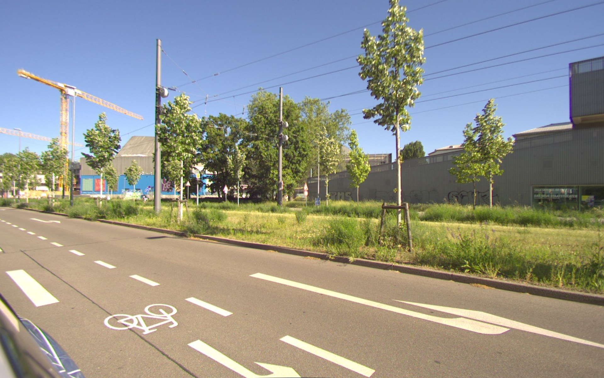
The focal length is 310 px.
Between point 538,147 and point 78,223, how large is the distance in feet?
122

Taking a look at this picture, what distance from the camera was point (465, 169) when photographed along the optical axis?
95.7 feet

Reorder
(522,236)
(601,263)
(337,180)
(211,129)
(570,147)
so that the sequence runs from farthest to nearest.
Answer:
1. (211,129)
2. (337,180)
3. (570,147)
4. (522,236)
5. (601,263)

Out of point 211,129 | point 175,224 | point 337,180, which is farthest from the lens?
point 211,129

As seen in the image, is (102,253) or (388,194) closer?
(102,253)

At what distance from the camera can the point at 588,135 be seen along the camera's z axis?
27464 mm

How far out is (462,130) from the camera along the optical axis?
1146 inches

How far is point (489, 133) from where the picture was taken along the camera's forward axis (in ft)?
49.8

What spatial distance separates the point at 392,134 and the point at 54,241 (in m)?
10.8

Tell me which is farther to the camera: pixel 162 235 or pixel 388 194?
pixel 388 194

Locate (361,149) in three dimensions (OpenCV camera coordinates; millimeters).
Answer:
(7474, -4326, 36729)

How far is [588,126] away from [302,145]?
32.2 m

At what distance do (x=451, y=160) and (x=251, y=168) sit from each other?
1475 inches

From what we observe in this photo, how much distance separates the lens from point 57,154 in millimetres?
27849

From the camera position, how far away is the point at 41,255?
766 centimetres

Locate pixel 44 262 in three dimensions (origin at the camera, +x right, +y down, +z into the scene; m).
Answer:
(-5.64, 1.61, 6.99)

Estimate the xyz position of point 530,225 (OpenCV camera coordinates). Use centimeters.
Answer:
(948, 149, 1277)

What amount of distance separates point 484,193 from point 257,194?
1384 inches

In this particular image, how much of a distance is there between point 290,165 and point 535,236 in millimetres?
39467

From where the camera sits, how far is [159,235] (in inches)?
437

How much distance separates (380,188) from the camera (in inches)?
1638

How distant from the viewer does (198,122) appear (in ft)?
45.2
